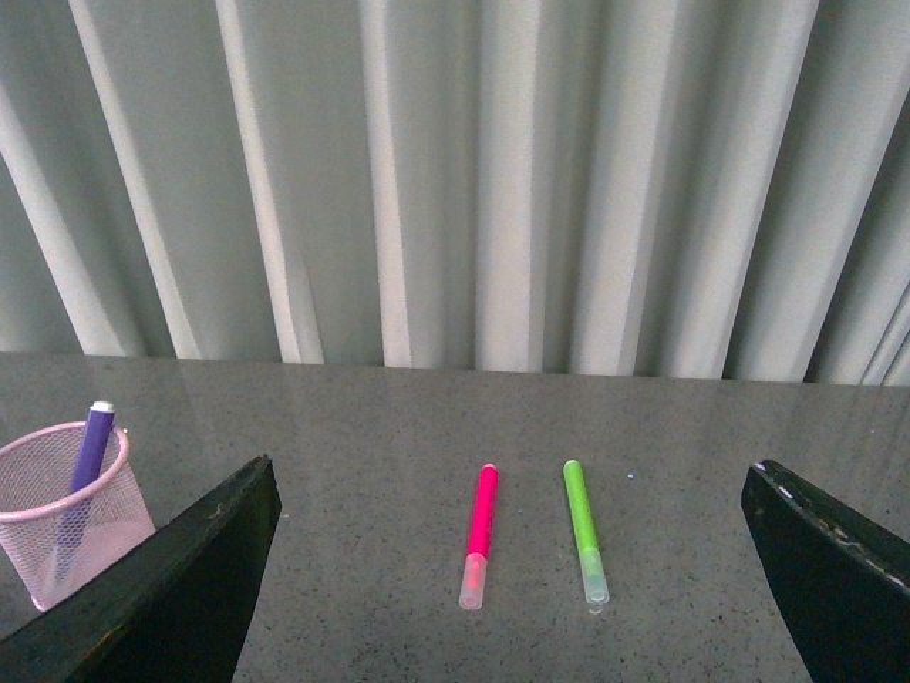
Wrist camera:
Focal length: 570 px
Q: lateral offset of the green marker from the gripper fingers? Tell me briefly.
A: 3.3 in right, approximately.
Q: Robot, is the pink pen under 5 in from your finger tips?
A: No.
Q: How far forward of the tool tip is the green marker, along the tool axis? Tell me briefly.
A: Around 8.2 in forward.
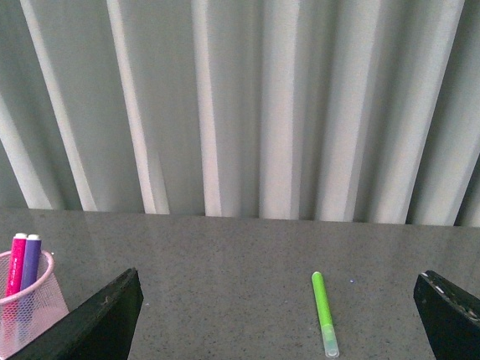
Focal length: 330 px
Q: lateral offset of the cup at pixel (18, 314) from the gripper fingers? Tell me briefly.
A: 9.2 in left, approximately.
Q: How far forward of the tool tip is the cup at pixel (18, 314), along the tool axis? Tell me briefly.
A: Around 6.1 in forward.
